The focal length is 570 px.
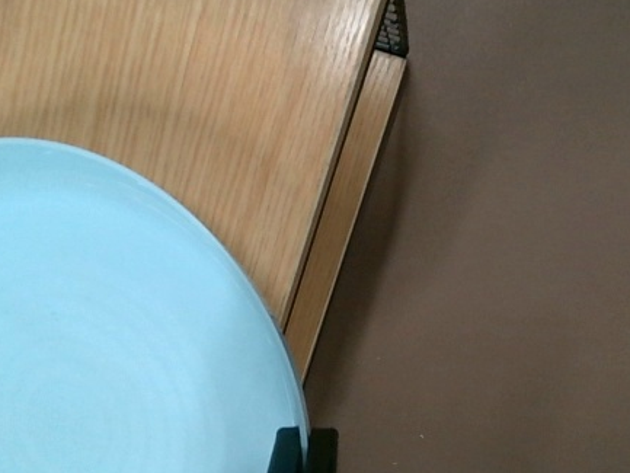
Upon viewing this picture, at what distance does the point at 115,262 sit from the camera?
0.165 m

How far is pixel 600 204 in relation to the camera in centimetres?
30.7

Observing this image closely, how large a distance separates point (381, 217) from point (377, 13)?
0.170 meters

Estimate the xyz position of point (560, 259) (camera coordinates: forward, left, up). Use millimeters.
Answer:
(314, -140, -13)

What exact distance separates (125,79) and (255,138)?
4.6cm

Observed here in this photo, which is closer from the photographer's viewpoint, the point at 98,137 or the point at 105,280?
the point at 105,280

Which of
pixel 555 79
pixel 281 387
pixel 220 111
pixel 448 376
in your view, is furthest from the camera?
pixel 448 376

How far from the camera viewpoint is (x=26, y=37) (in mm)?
188

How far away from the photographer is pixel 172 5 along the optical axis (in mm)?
178

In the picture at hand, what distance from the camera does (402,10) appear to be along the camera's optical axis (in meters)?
0.230

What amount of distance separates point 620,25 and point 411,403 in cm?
24.4

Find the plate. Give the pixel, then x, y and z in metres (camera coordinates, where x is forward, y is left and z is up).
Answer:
(50, 383), at (0.177, 0.082, -0.046)

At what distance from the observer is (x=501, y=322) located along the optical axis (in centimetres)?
32.3

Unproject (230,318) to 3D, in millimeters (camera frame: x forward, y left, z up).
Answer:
(159, 24, -23)

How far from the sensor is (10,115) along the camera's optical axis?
0.192 m

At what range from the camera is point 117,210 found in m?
0.160

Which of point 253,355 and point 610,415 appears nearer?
point 253,355

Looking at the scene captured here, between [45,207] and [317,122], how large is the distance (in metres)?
0.083
